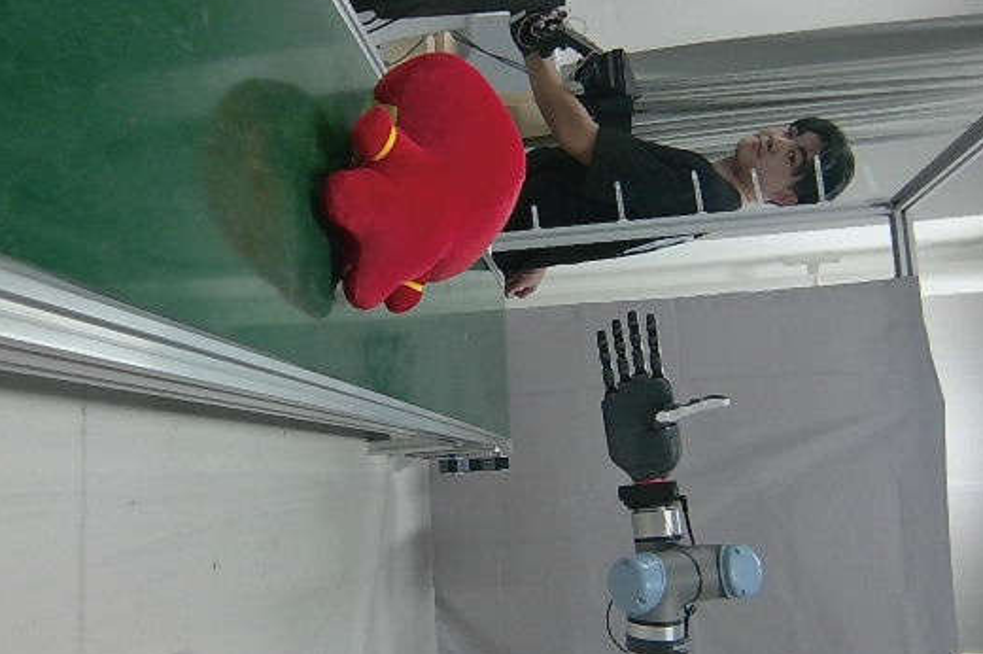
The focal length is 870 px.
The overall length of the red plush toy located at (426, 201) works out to 165mm.
